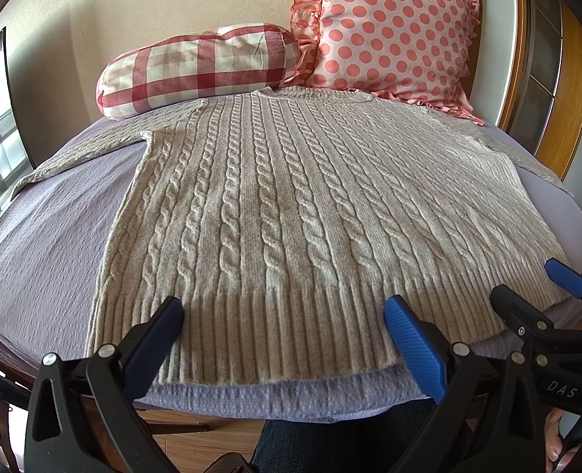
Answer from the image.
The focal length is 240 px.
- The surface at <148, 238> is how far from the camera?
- 13.7 centimeters
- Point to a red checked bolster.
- <196, 68>
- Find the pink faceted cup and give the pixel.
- no pink faceted cup in this image
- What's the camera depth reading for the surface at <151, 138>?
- 22.9 centimeters
